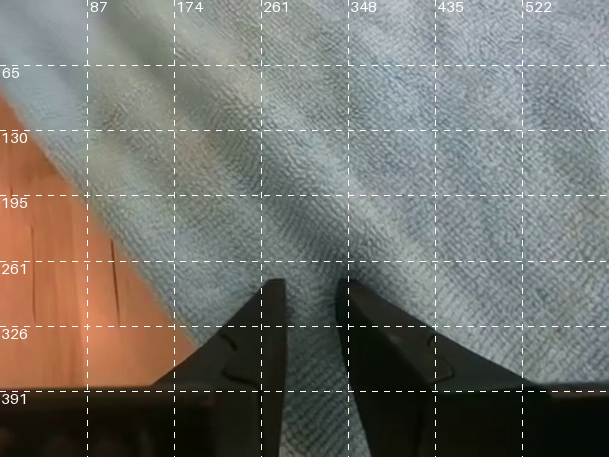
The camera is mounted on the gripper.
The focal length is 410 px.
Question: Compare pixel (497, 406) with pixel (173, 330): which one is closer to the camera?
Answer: pixel (497, 406)

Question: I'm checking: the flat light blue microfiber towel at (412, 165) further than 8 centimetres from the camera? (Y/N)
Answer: Y

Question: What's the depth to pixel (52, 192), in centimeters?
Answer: 11

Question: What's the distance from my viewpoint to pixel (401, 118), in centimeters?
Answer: 12

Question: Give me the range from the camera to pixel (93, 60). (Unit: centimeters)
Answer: 12

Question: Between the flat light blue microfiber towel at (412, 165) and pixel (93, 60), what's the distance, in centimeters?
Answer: 10

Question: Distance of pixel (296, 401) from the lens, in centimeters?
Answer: 10

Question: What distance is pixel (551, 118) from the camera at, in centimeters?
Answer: 12

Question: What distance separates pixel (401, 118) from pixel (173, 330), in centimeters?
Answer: 8

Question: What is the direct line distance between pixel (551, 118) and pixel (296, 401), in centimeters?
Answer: 10

